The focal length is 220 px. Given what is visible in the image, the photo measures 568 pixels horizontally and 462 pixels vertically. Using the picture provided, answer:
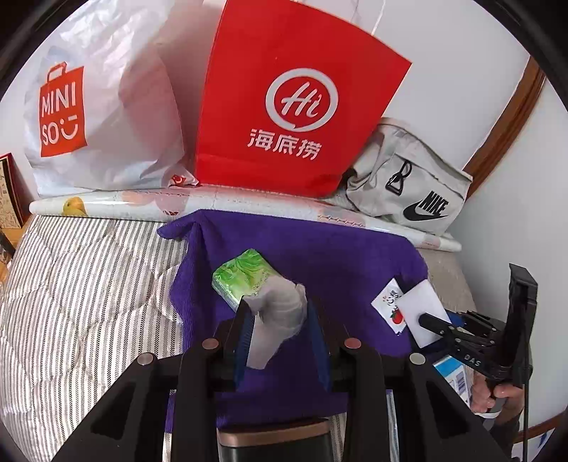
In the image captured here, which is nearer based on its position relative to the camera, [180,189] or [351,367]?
[351,367]

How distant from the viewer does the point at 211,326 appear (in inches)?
7.31

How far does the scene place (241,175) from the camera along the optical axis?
0.971 feet

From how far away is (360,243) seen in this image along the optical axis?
0.973ft

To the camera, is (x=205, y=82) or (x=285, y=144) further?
(x=285, y=144)

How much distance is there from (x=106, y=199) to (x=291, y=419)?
0.293 meters

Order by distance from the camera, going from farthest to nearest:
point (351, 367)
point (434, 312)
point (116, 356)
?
1. point (434, 312)
2. point (116, 356)
3. point (351, 367)

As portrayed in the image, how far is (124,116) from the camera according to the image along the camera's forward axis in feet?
0.462

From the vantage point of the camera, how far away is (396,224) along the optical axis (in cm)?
35.1

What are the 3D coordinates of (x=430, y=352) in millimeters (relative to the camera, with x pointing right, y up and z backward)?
(197, -136, -209)

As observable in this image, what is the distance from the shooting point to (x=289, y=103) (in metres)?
0.214

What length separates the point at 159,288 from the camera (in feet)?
0.653

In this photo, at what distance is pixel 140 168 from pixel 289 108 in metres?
0.188

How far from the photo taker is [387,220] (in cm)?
35.3

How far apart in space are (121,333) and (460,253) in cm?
82.5

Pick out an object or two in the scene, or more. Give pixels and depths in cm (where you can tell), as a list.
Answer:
- green tissue pack (245, 275): 20.3 cm
- red paper bag (284, 99): 20.9 cm
- crumpled white tissue (280, 313): 11.7 cm
- white Miniso bag (99, 117)
- rolled printed sheet (249, 202): 25.5 cm
- sponge (422, 309): 22.8 cm

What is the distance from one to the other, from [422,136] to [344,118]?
0.170 metres

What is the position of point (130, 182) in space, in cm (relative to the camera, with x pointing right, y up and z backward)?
(-17.4, 7.5, -20.5)
